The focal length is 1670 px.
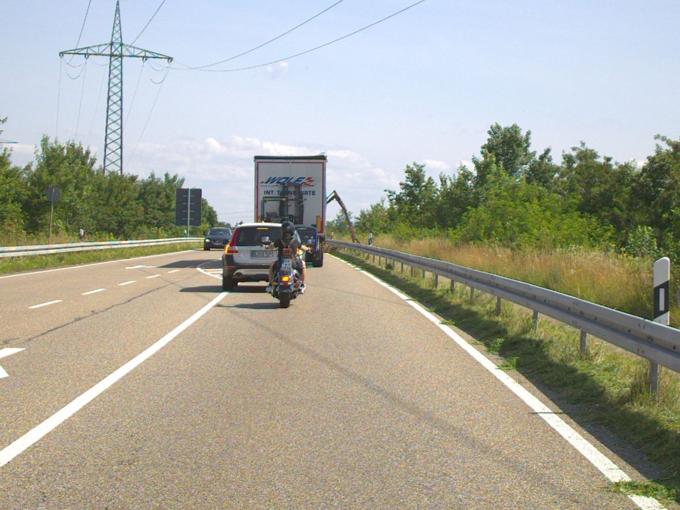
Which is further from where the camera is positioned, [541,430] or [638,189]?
[638,189]

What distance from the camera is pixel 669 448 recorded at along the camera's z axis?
1107 cm

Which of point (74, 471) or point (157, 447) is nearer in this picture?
point (74, 471)

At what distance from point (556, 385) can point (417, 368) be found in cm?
221

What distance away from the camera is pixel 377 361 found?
60.6 ft

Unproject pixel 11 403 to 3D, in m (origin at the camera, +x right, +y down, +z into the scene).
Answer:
(-2.75, 1.23, 13.92)

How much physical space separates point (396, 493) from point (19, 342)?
11718mm

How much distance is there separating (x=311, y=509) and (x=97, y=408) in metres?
4.82

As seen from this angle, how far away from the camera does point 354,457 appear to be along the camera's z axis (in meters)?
10.8

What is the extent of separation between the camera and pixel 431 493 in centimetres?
943

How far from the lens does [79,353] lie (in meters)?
19.0

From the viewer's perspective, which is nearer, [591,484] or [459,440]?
[591,484]

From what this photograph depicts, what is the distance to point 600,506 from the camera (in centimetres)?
905

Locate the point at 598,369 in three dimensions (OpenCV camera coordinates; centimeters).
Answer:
(252, 111, 1627)

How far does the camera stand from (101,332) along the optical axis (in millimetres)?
22480

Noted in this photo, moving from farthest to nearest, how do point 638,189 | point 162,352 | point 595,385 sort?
point 638,189 → point 162,352 → point 595,385

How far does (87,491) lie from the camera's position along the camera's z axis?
9.42m

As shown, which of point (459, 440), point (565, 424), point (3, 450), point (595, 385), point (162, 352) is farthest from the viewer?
point (162, 352)

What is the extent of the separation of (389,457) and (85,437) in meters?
2.28

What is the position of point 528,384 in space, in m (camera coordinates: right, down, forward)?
(1.78, 1.22, 15.80)

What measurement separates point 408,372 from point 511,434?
4.96m

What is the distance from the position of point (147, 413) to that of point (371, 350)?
6862mm

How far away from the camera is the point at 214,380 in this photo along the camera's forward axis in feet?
52.4
